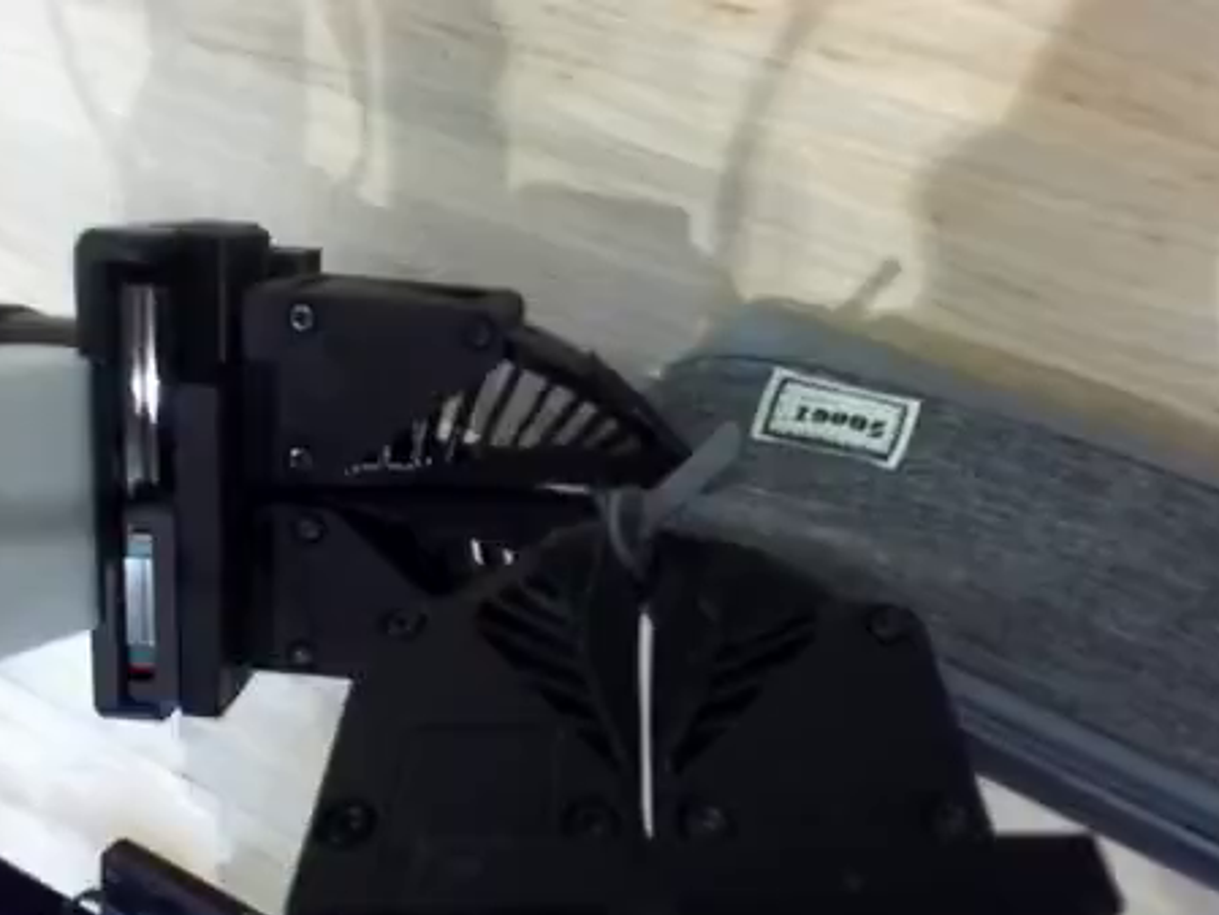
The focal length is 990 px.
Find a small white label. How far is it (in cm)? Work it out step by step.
Pixel: (823, 416)
Edge pixels: (761, 401), (909, 436)
Apparent size = √((909 − 761)² + (436 − 401)²) = 152 px
True size ≈ 3.6 cm
Distance from the camera = focal length × true size ÷ apparent size = 990 × 3.6 ÷ 152 = 23.4 cm
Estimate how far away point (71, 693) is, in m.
0.46
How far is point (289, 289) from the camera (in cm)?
19.7
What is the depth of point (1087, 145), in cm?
24.0
